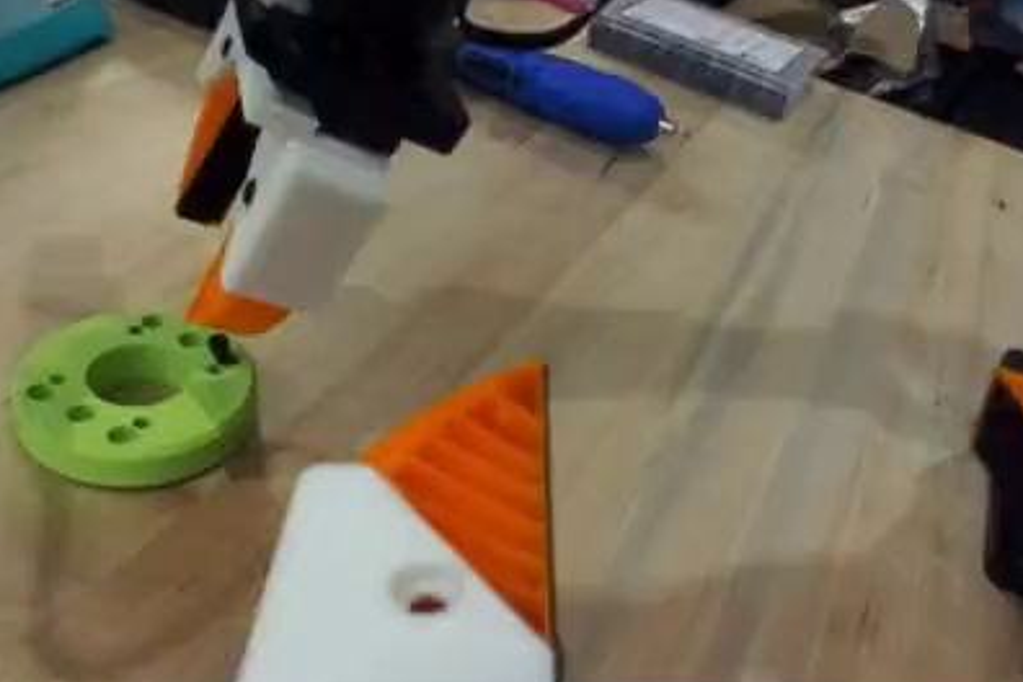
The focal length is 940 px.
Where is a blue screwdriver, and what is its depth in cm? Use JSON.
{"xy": [551, 86], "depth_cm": 66.5}
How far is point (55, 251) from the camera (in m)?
0.450
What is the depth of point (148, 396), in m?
0.384
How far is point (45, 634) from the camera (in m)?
0.297
